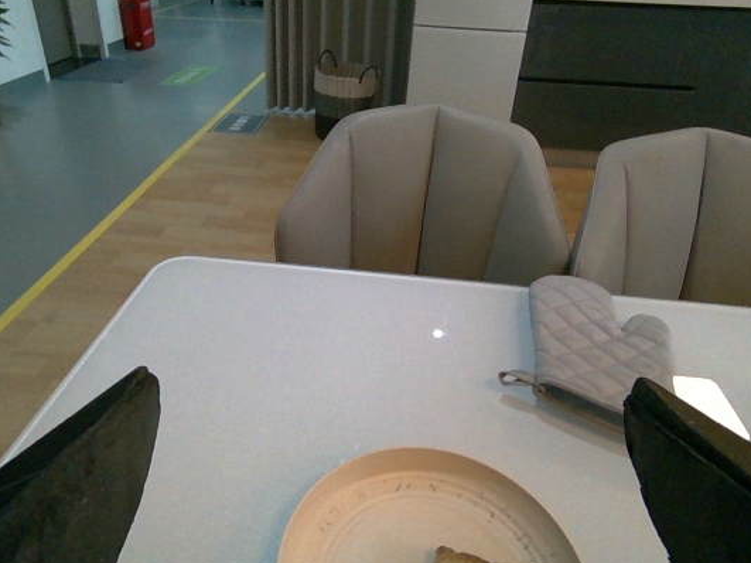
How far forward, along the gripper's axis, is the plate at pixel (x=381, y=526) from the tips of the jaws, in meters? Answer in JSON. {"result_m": 0.219}
